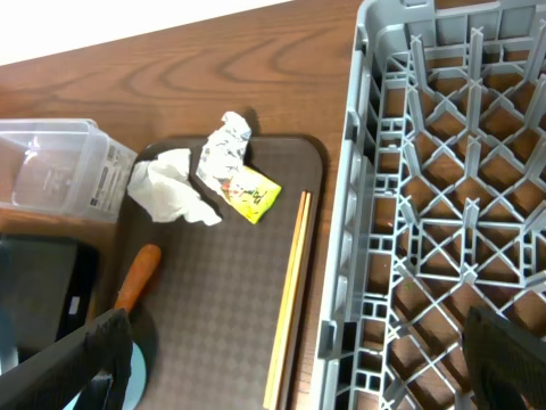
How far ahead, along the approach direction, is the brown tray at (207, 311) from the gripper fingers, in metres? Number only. 0.281
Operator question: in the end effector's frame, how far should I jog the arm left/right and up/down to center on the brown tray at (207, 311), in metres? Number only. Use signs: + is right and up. (-0.116, -0.236)
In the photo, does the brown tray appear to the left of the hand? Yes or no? Yes
